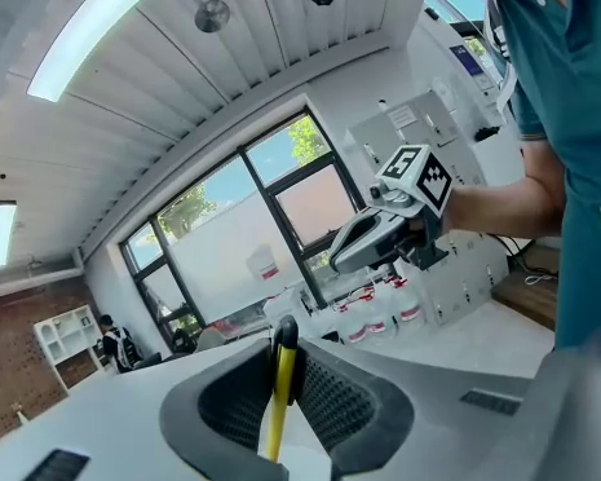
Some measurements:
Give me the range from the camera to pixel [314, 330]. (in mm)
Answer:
2307
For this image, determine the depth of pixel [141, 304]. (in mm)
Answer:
2965
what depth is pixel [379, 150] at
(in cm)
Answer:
170.0
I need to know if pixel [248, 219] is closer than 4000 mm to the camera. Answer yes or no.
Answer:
yes
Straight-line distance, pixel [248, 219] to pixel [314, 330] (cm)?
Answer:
181.4
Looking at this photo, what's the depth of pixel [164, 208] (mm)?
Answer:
2932
